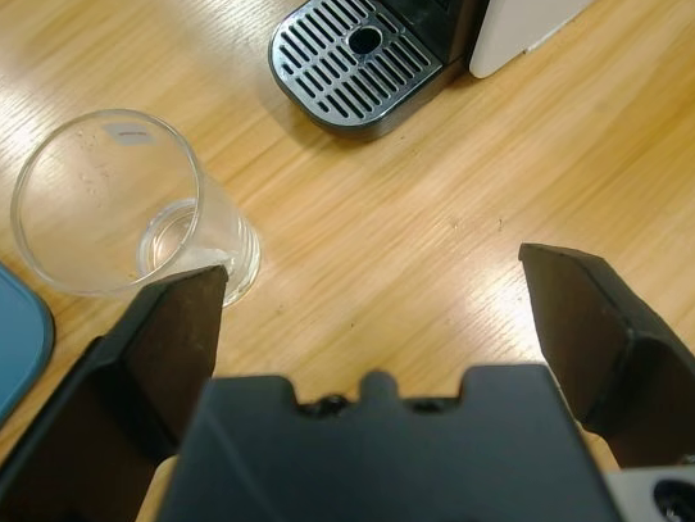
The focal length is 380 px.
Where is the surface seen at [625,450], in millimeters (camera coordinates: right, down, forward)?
(59, 40, 74)

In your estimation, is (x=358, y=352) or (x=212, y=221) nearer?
(x=212, y=221)

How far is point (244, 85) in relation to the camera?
9.87 inches

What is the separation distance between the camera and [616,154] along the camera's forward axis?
0.739ft

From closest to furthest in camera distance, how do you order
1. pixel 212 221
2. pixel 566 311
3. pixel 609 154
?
pixel 566 311
pixel 212 221
pixel 609 154

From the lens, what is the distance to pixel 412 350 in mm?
203

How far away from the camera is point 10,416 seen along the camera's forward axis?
20.7 centimetres

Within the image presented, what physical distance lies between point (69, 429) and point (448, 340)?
173 mm

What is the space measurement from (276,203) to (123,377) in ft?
0.544

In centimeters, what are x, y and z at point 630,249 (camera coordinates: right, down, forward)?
(16.2, -0.7, 21.0)

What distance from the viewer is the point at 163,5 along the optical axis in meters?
0.270

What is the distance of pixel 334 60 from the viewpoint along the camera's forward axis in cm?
22.1

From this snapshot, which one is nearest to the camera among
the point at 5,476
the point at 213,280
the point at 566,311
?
the point at 5,476

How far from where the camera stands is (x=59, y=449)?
2.42 inches

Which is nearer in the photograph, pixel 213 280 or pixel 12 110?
pixel 213 280

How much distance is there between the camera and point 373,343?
0.674ft

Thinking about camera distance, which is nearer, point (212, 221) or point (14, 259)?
point (212, 221)

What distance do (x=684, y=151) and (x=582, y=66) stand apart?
0.266 ft

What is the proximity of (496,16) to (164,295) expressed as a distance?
0.650ft

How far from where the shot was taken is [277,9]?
0.264 m

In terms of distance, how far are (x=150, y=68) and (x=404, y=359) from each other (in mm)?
240

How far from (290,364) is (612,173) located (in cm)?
21.8

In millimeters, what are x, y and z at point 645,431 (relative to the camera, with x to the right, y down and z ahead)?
(59, 34, 69)
